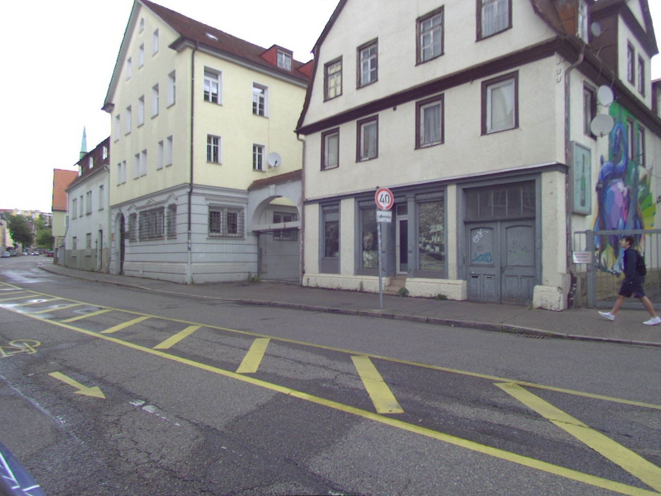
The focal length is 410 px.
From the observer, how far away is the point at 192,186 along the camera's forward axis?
18.9 metres

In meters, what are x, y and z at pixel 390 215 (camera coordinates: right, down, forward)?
(1.61, -0.84, 11.20)

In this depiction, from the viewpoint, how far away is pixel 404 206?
14.8 metres

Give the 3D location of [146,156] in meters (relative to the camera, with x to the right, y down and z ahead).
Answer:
(-10.13, -4.90, 22.52)

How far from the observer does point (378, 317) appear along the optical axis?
10.5 metres

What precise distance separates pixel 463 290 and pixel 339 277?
5.07 metres

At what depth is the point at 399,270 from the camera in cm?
1482

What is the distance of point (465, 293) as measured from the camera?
490 inches

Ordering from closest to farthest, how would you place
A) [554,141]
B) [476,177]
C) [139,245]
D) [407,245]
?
[554,141]
[476,177]
[407,245]
[139,245]

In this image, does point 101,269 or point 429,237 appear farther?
point 101,269

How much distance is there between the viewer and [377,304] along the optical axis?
477 inches

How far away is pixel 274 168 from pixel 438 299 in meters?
12.2

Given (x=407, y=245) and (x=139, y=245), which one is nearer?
(x=407, y=245)

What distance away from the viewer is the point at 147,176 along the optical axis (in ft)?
72.9

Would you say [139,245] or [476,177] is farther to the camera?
[139,245]

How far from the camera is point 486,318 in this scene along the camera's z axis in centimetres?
941

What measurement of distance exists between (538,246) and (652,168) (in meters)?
10.5

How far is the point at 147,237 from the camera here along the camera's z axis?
22471mm

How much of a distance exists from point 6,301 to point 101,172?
1812 centimetres

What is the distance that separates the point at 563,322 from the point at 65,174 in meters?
66.0

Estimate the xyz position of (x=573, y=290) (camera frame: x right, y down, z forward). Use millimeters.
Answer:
(6244, 1057, 10685)

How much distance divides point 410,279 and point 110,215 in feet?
75.0

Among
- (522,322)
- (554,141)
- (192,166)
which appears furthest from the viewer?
(192,166)
